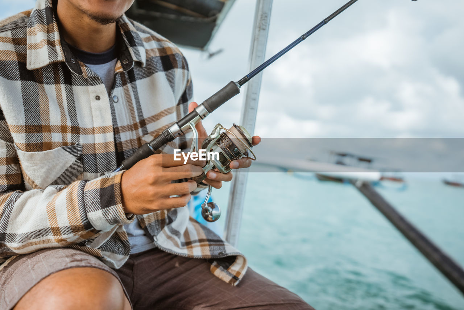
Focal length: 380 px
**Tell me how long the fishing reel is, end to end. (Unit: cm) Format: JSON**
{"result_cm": 15.2}

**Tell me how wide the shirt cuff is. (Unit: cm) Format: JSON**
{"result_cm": 5.5}

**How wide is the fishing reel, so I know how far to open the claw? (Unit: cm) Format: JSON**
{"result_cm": 10.1}

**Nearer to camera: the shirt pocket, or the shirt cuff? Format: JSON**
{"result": "shirt cuff"}

